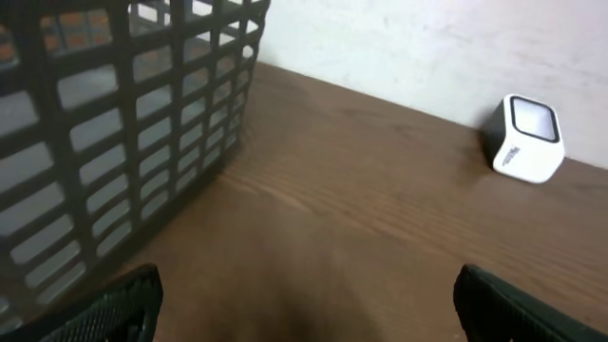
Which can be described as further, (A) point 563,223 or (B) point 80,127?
(A) point 563,223

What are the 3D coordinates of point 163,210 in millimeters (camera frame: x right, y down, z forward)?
(-134, 36, 289)

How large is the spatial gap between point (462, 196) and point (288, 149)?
0.239m

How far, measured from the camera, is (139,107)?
175mm

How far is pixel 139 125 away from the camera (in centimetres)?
17.2

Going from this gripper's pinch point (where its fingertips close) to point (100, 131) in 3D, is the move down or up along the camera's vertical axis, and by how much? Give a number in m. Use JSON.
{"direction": "up", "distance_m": 0.054}

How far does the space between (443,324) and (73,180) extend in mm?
287

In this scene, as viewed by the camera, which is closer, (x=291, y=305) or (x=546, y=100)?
(x=291, y=305)

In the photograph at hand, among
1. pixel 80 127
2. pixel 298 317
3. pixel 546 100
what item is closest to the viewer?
pixel 80 127

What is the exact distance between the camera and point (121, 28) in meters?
0.133

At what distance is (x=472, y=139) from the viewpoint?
21.42 inches

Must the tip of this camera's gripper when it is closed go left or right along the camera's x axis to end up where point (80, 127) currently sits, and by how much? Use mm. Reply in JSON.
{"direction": "left", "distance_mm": 104}

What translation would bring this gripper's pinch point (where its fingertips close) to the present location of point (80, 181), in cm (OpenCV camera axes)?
(-11.1, -2.9, 5.6)

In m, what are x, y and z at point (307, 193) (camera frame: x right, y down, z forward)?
(0.001, 0.025, 0.351)

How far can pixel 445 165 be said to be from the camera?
1.504ft

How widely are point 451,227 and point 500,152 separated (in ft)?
0.600

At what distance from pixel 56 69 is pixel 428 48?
54.1 centimetres

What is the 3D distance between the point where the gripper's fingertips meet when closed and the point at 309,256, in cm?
19.7

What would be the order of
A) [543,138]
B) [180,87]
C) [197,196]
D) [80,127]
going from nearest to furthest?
1. [80,127]
2. [180,87]
3. [197,196]
4. [543,138]

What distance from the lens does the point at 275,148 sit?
40.2 cm

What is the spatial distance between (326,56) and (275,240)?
16.00 inches

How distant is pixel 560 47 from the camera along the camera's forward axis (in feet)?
1.579

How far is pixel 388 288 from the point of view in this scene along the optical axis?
0.915ft

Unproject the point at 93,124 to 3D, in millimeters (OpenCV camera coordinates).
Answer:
(-105, -23, 151)

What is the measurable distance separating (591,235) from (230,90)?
0.488 m

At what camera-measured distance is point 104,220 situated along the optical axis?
0.184 m

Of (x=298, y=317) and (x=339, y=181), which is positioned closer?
(x=298, y=317)
